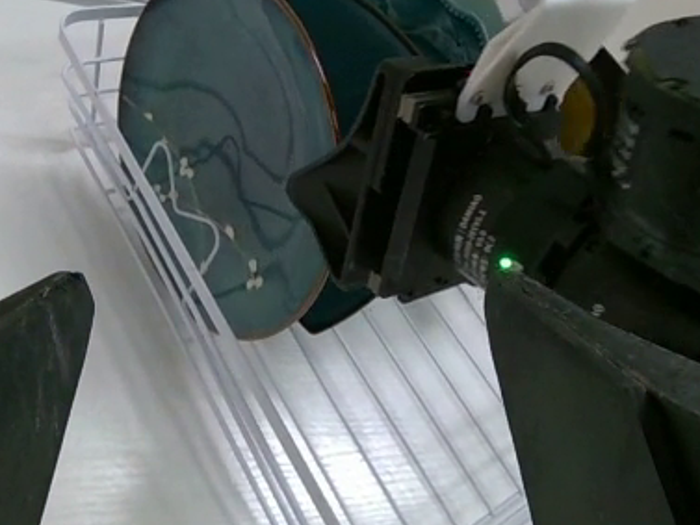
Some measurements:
**Along the viewing direction, how far away is the round plate at (225, 147)? Roughly is fine.**
Around 399 mm

**Work out how far the round plate at (225, 147) is from the point at (368, 316). Roughly is fine.**
Around 196 mm

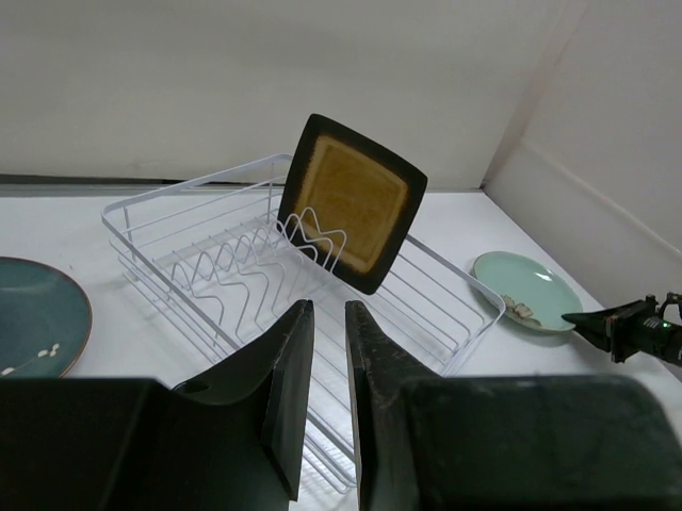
**Along the viewing direction, how far away is the point at (633, 339)? Roughly is fine.**
Around 603 mm

**Work out how far the rack at (214, 261) is from the green plate at (522, 289). Roughly is fine.**
Around 531 mm

